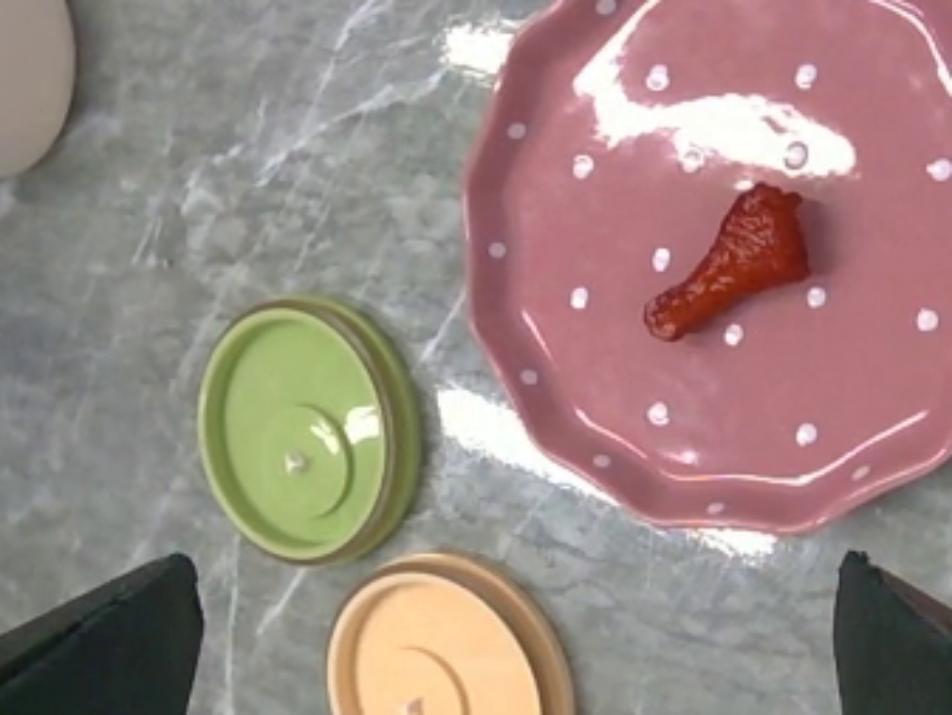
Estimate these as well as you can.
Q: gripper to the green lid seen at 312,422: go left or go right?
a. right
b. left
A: b.
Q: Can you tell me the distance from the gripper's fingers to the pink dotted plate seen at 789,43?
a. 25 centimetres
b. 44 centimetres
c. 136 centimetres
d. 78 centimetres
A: a.
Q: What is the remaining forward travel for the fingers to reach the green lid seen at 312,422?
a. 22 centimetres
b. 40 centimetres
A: a.
